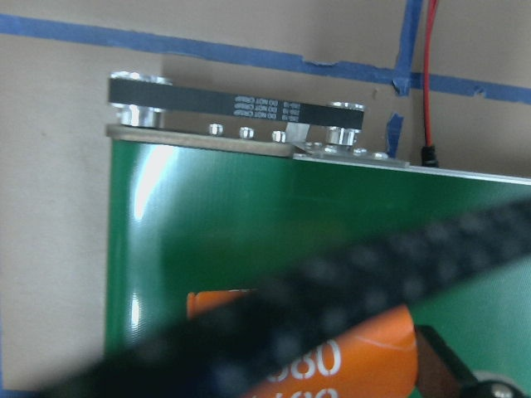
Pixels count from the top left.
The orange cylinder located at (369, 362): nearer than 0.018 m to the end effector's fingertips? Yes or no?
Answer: No.
